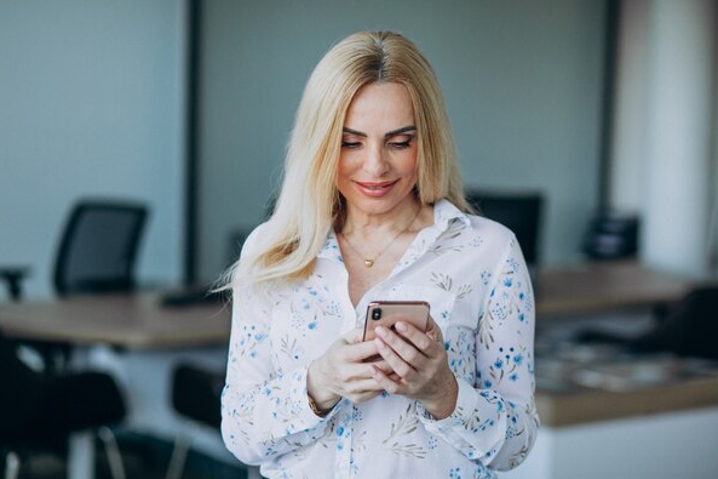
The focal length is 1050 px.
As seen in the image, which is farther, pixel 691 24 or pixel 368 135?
pixel 691 24

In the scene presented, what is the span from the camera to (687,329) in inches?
167

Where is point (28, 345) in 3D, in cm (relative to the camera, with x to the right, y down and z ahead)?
(-138, 44, 440)

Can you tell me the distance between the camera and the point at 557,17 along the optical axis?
8.69m

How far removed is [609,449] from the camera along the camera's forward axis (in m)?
2.37

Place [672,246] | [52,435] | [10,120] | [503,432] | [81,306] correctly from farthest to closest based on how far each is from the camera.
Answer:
[672,246]
[10,120]
[81,306]
[52,435]
[503,432]

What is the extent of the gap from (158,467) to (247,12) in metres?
3.24

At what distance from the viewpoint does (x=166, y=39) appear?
266 inches

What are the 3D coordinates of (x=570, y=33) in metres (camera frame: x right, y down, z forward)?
(1.76, -1.71, 8.77)

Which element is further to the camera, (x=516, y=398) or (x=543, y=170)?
(x=543, y=170)

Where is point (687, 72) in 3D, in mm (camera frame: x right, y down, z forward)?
(2428, -1236, 7817)

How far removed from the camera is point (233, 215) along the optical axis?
710 cm

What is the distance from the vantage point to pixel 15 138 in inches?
244

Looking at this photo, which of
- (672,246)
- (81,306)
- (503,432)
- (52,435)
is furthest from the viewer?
(672,246)

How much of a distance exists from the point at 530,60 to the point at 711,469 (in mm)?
6420

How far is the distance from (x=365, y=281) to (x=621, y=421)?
956 millimetres

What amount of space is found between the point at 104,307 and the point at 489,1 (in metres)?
4.97

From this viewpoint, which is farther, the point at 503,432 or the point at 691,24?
the point at 691,24

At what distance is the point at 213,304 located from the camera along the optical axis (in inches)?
173

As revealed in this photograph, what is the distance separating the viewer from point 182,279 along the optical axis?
682 cm

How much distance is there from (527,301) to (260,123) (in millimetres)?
5621

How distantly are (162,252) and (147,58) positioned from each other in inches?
48.9

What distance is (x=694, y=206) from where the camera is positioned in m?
7.73
